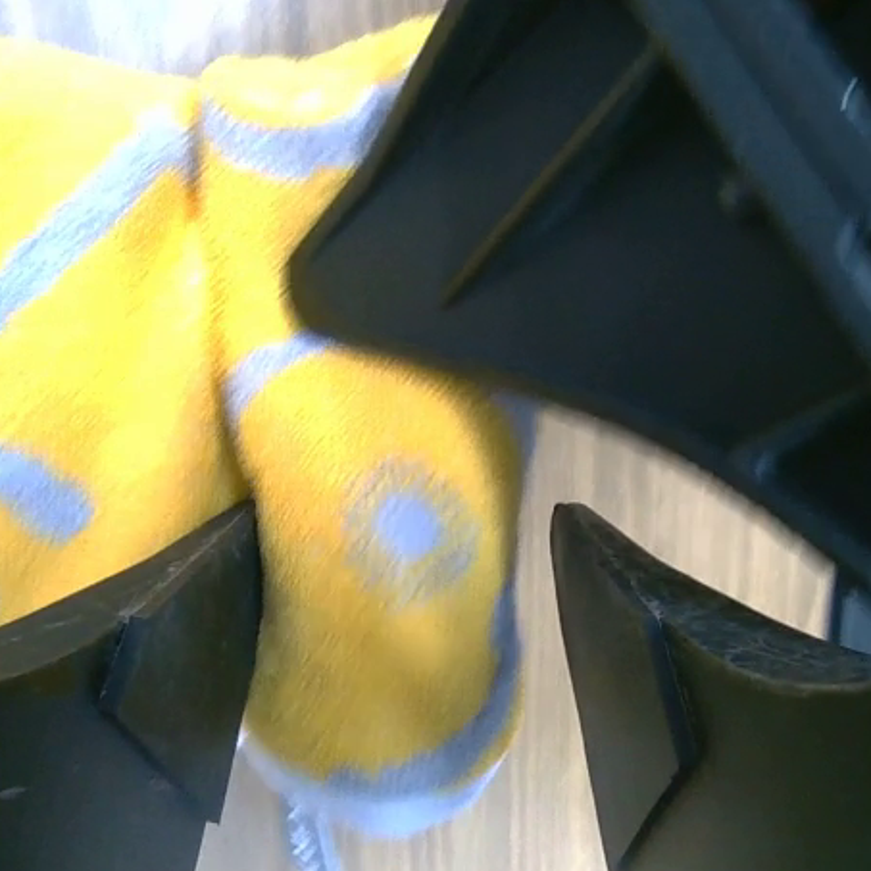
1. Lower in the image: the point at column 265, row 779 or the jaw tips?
the point at column 265, row 779
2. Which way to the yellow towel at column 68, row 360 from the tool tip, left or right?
left
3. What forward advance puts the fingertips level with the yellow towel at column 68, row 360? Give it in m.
0.008 m
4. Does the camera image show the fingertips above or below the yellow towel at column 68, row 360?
below
